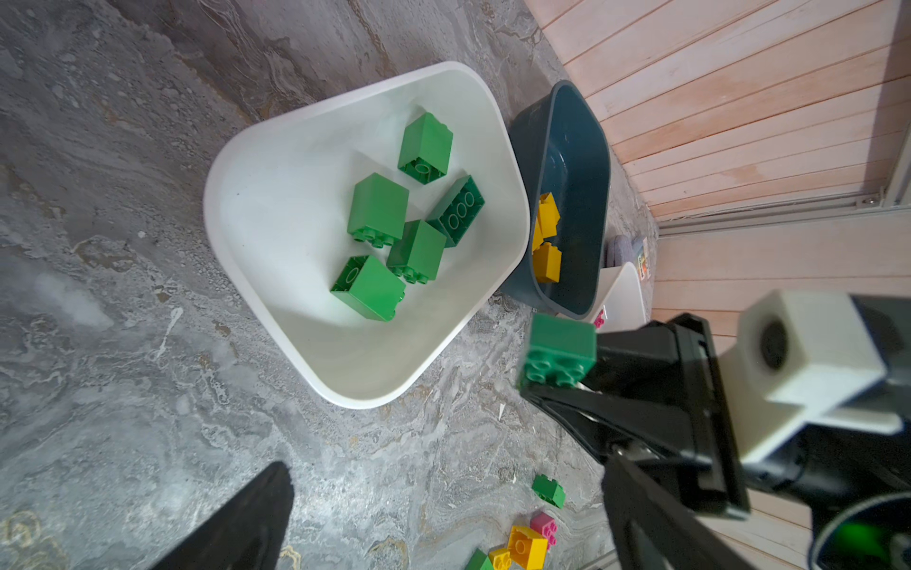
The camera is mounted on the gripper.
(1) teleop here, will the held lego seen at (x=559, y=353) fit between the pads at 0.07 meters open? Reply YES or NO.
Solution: YES
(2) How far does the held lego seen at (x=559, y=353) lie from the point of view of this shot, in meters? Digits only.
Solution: 0.156
